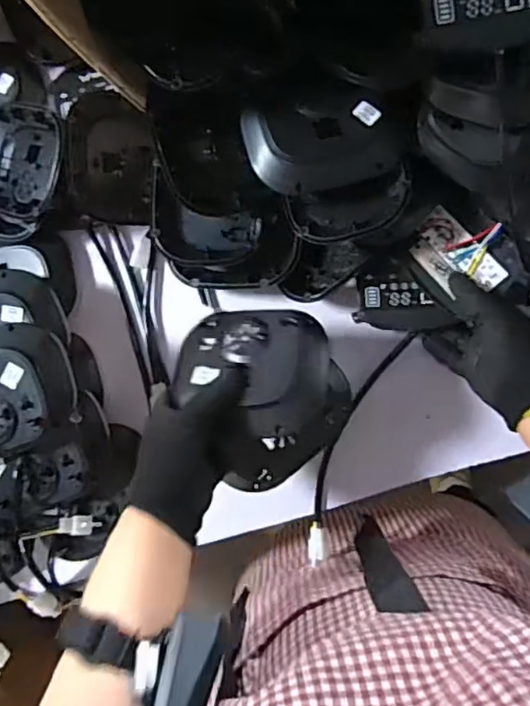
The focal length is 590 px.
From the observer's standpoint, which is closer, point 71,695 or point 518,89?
point 71,695

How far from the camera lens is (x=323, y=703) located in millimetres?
314

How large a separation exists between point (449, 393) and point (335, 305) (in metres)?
0.148

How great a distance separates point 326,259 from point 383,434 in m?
0.189

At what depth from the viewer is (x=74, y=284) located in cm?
63.8

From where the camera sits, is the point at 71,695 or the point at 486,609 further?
the point at 486,609

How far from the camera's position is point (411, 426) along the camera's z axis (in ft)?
2.007

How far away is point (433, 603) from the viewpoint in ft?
1.426

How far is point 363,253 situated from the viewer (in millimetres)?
565

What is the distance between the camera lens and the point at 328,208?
552mm

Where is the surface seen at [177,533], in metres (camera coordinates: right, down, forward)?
(-0.063, 0.128, 0.452)

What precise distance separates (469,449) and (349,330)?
0.169 metres

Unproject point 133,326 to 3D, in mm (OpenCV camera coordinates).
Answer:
(-139, -33, 636)

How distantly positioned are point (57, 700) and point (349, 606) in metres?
0.205

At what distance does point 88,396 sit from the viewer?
594 mm

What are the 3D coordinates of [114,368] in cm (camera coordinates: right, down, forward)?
(-16.1, 1.1, 64.7)

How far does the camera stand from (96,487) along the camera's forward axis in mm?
598

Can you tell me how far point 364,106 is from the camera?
482mm

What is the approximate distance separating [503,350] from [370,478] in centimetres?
20.1
